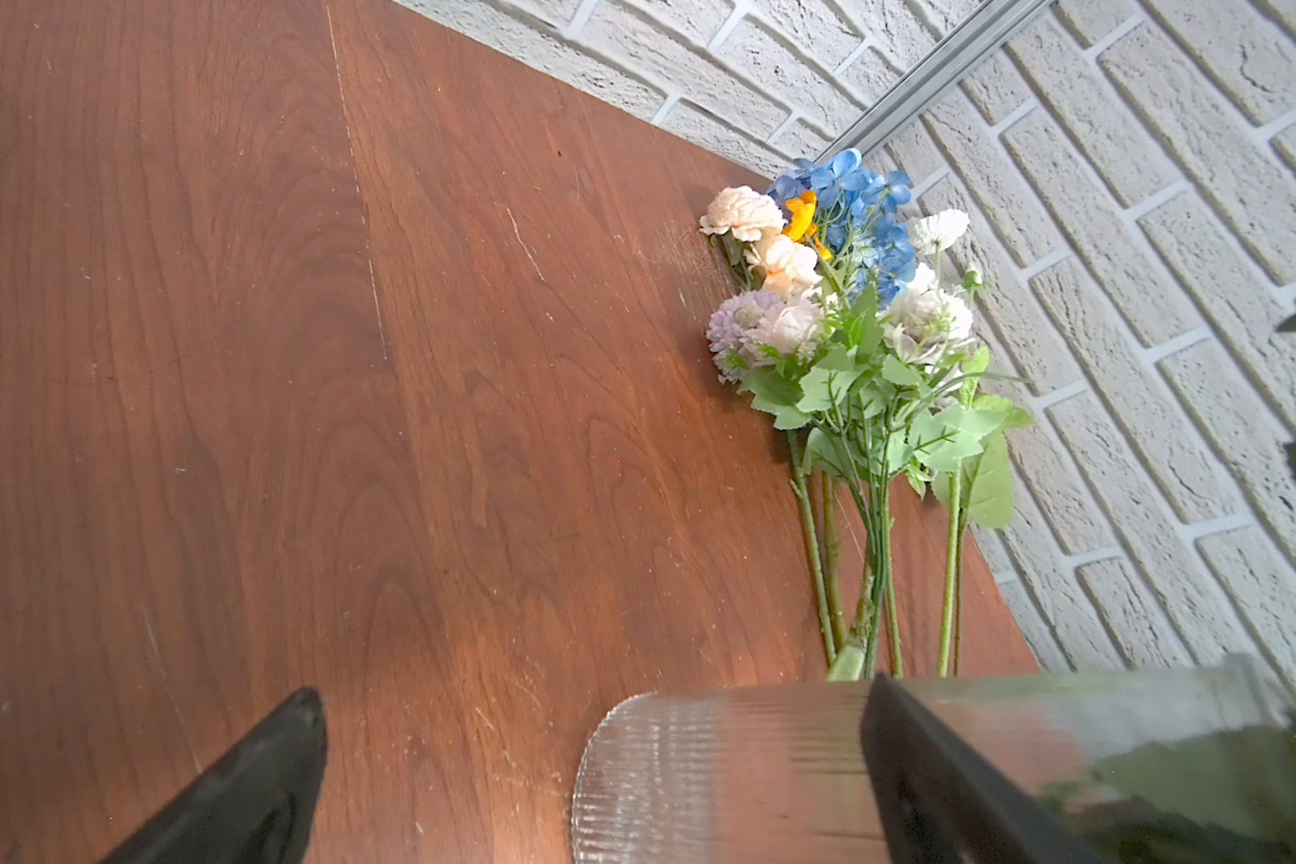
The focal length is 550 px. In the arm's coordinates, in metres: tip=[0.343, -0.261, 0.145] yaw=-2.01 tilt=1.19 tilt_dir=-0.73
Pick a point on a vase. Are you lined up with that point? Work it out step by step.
Vase: pixel (718, 776)
Going straight down, the gripper lands at: (370, 760)
Gap right in the picture ~ 0.099 m
Gap up in the picture ~ -0.006 m
Picture right, in the arm's axes = (cos(yaw), sin(yaw)) = (cos(-2.01), sin(-2.01)) = (-0.425, -0.905)
Picture up, in the arm's axes = (-sin(yaw), cos(yaw)) = (0.905, -0.425)
Move = gap right * picture right + gap up * picture up = 0.099 * (-0.425, -0.905) + (-0.006) * (0.905, -0.425) = (-0.048, -0.087) m
Target = tip + move = (0.343, -0.261) + (-0.048, -0.087) = (0.295, -0.348) m
Length of the move = sqrt((-0.048)**2 + (-0.087)**2) = 0.099 m
Lined up (within 0.02 m)? 0.099 >= 0.02, so no
